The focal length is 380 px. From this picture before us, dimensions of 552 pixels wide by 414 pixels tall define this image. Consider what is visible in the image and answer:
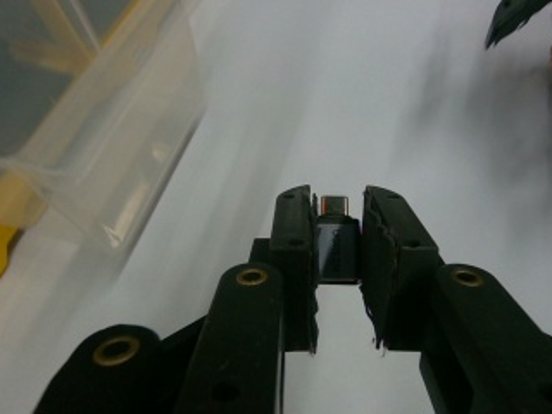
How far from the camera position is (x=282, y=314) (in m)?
0.065

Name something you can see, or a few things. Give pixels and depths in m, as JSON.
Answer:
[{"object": "drawer", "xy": [66, 111], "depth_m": 0.237}, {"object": "small dark adapter", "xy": [337, 247], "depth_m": 0.089}]

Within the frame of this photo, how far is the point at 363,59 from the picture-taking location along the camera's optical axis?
10.85 inches

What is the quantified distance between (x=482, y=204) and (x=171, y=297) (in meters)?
0.183

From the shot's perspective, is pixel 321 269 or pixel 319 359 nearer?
pixel 321 269

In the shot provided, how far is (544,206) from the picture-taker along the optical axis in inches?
8.28

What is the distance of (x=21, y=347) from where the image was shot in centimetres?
19.1

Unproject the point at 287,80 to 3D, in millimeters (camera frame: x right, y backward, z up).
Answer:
(8, -269, 91)

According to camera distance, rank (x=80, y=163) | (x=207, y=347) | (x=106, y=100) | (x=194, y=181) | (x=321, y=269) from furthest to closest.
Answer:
(x=106, y=100) → (x=194, y=181) → (x=80, y=163) → (x=321, y=269) → (x=207, y=347)

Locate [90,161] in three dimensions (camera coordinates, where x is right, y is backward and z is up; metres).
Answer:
(-0.064, -0.135, 0.016)

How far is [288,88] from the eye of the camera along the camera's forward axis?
0.870 feet

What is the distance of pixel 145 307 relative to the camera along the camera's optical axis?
0.646 ft

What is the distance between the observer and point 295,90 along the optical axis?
0.867ft

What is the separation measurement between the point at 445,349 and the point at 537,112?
0.248 metres

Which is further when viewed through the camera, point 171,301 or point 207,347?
point 171,301

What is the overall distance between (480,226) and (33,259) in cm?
25.0

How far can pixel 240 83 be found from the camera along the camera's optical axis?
27.0 cm

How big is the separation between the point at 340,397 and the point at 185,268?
0.335ft
